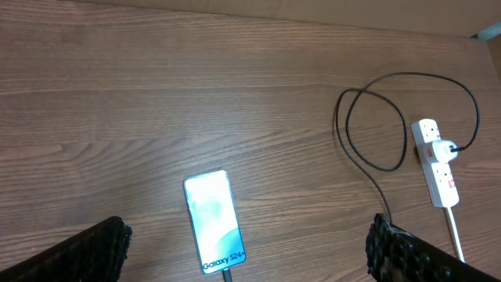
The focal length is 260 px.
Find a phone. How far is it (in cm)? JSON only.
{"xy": [207, 190], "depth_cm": 43.4}
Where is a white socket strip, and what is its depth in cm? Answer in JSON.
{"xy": [442, 189], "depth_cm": 57.7}
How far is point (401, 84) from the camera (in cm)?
64.6
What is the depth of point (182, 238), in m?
0.414
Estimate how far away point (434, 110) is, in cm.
66.3
